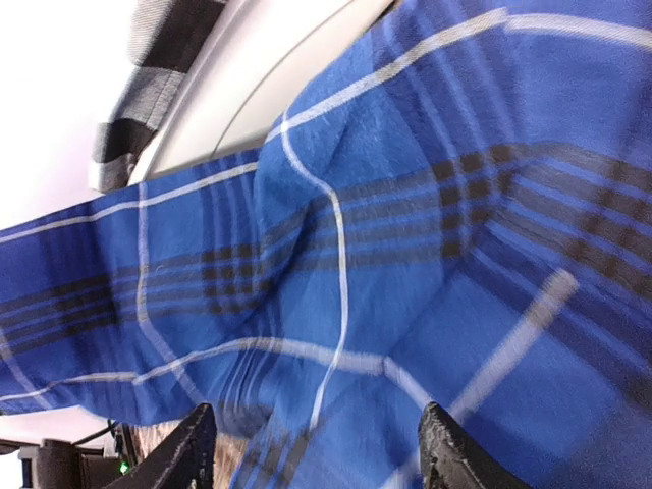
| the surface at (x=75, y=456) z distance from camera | 30 centimeters |
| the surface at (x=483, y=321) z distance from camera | 10 centimeters |
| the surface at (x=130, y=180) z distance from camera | 20 centimeters |
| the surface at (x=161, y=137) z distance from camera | 17 centimeters |
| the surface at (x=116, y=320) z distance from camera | 18 centimeters |
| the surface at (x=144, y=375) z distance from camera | 17 centimeters |
